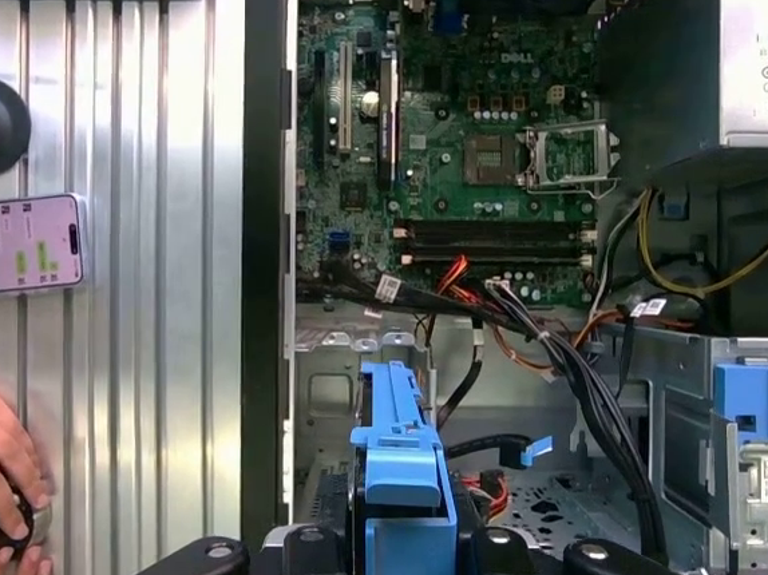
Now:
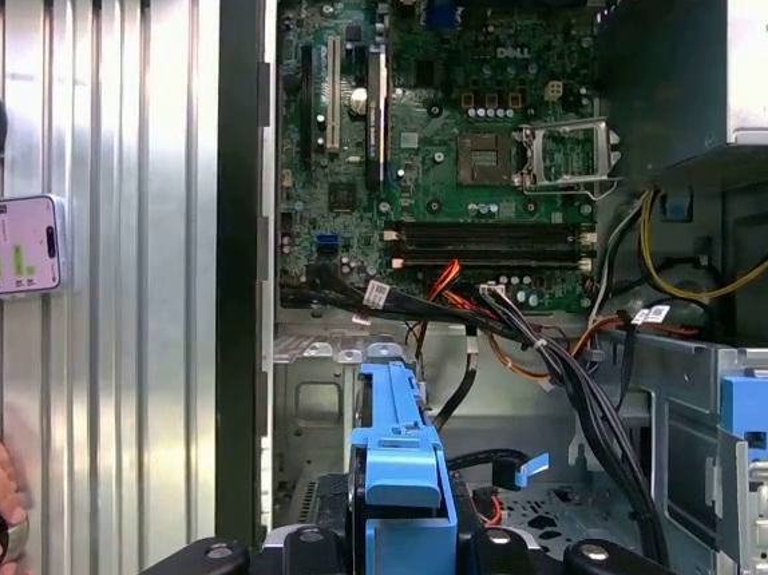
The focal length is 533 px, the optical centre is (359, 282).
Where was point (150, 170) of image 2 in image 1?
[168, 169]
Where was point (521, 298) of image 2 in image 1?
[524, 293]
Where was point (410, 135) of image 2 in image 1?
[418, 137]
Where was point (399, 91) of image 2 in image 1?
[408, 95]
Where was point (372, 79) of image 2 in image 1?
[384, 84]
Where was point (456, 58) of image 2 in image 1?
[462, 62]
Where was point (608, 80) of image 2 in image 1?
[608, 84]
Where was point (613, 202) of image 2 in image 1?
[613, 201]
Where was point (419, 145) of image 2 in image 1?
[427, 146]
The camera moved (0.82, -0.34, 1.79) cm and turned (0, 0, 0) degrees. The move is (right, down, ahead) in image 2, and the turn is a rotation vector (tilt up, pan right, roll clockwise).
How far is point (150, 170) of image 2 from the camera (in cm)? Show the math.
Same point in image 1: (168, 169)
Lens distortion: small
With the camera's turn undone = (168, 169) rotated by (0, 0, 0) degrees = (168, 169)
Shift in x = 168 - 150 = 18 px
Pixels from centre = 168 - 359 = -191 px
Depth = (focal length * move right - pixels from centre * move ahead) / shift = (533 * 0.82 - (-191) * 1.79) / 18 = (437.06 - (-341.89)) / 18 = 778.95 / 18 = 43.3 cm
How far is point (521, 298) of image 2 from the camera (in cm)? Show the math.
Same point in image 1: (524, 293)
Lens distortion: small
With the camera's turn undone = (524, 293) rotated by (0, 0, 0) degrees = (524, 293)
Shift in y = 293 - 298 = -5 px, too small to triangulate
Estimated depth ~ 40.2 cm
